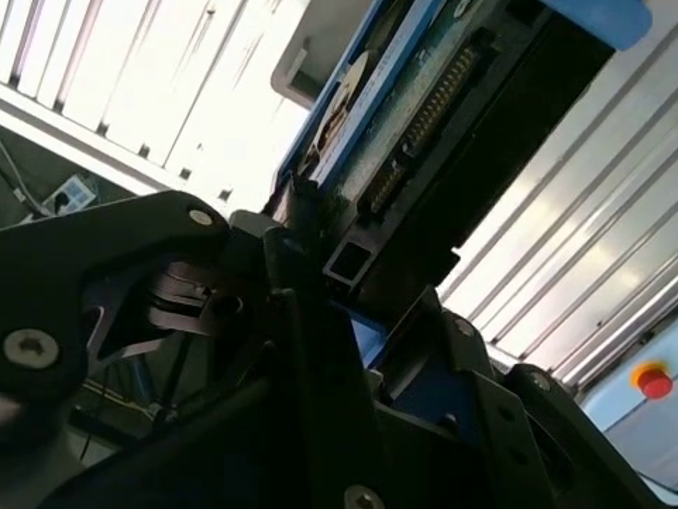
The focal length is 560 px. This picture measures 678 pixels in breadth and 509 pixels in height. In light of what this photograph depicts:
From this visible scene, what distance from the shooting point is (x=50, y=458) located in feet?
0.21

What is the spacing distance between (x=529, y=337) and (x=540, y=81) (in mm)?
532

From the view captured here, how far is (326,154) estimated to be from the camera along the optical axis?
17.4 centimetres

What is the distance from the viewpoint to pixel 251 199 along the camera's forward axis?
0.52 metres

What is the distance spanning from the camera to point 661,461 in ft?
2.11

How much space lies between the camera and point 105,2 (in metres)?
0.43

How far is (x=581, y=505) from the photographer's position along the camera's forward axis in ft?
0.32

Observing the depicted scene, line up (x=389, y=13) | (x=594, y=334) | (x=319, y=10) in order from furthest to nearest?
(x=594, y=334) > (x=319, y=10) > (x=389, y=13)

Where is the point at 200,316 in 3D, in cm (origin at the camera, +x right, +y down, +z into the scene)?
(-2.7, 1.2, 10.9)

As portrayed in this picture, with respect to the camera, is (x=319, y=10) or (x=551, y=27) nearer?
(x=551, y=27)

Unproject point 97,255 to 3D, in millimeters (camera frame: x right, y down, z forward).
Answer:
(-38, 0, 86)

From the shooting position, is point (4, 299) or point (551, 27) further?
point (551, 27)

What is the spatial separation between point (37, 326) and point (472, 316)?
1.795 feet

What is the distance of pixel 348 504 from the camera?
0.06 m

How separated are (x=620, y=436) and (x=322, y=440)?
2.140 ft

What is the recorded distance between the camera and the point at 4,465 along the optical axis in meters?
0.06

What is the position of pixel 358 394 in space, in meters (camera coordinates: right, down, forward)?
(0.003, 0.021, 0.082)

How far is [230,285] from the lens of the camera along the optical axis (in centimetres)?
11.0

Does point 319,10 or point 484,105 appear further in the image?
point 319,10

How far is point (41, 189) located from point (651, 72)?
1365 mm

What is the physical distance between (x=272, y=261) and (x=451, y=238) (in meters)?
0.04

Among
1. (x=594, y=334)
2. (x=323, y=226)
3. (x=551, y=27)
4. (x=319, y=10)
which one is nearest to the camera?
(x=551, y=27)

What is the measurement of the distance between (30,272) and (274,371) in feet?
0.13
